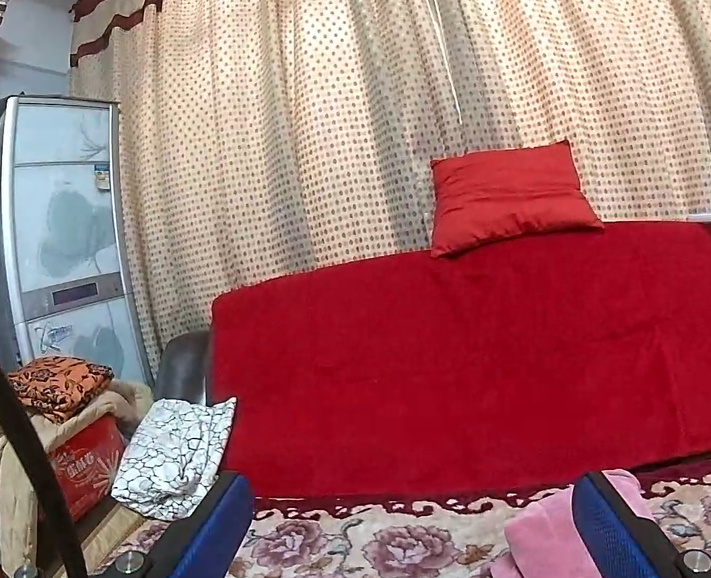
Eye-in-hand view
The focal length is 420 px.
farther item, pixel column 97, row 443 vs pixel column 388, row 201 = pixel column 388, row 201
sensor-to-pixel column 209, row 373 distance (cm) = 107.8
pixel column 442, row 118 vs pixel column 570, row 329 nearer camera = pixel column 570, row 329
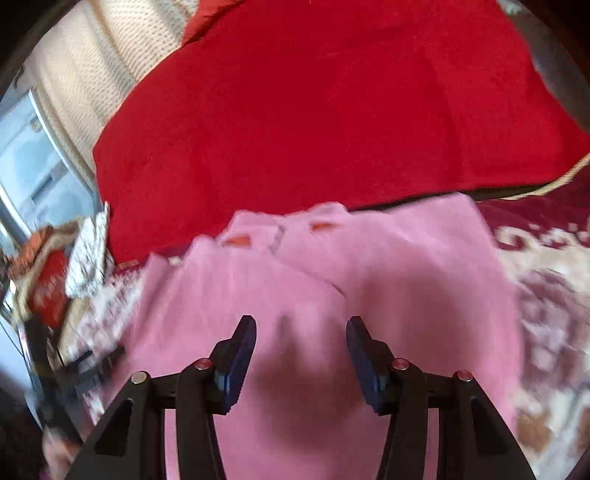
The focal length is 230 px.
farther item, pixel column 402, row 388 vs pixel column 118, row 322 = pixel column 118, row 322
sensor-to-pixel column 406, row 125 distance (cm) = 24.1
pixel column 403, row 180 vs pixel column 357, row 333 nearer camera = pixel column 357, row 333
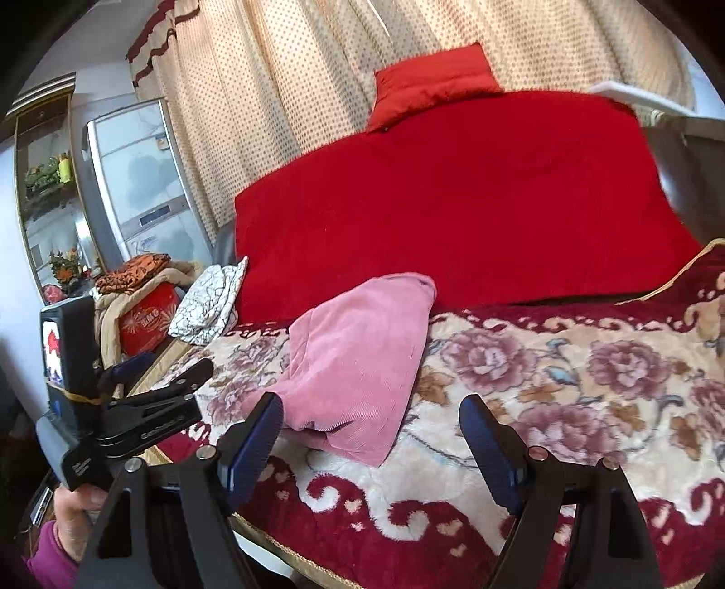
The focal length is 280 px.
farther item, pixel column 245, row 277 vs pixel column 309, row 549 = pixel column 245, row 277
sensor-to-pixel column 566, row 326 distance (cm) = 36.5
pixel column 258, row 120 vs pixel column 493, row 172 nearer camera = pixel column 493, row 172
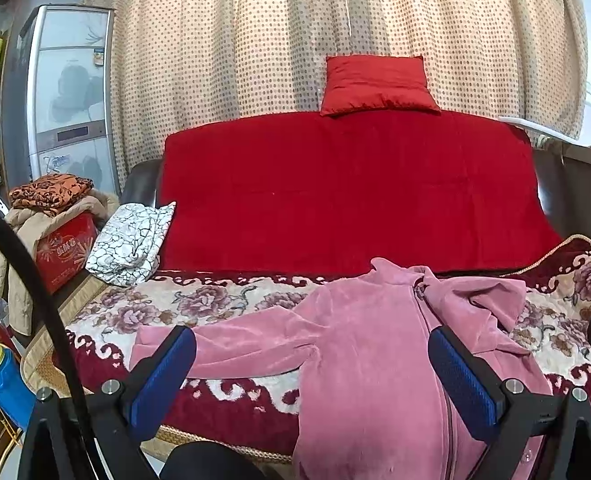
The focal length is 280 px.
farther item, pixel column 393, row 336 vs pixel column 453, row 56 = pixel column 453, row 56
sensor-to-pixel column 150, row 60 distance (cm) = 98.2
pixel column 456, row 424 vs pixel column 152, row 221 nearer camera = pixel column 456, row 424
